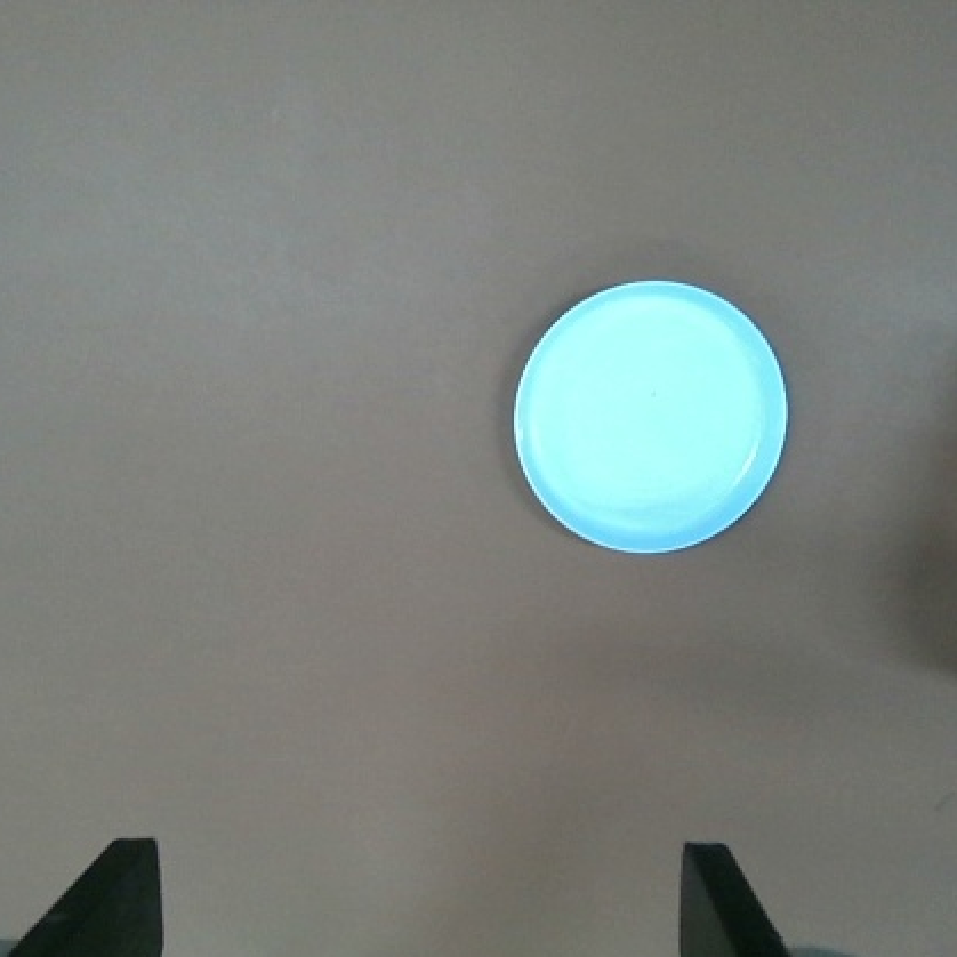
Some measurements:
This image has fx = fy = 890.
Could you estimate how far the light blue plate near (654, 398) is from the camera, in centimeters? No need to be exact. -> approx. 62 cm
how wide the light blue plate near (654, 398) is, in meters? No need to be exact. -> approx. 0.19 m
